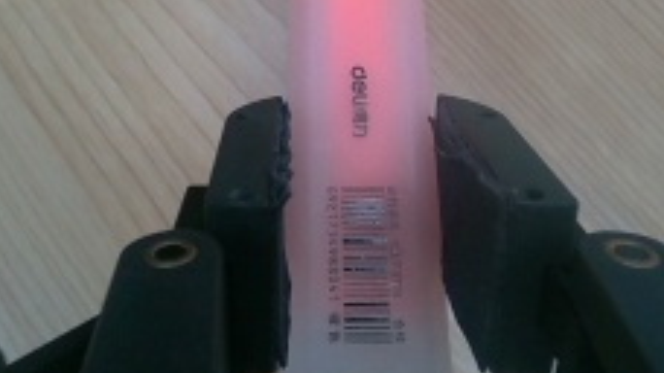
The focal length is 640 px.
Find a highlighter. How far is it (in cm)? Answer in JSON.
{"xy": [368, 371], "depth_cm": 7.7}
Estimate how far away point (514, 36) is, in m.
0.16
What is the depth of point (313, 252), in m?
0.08
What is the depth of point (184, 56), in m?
0.17
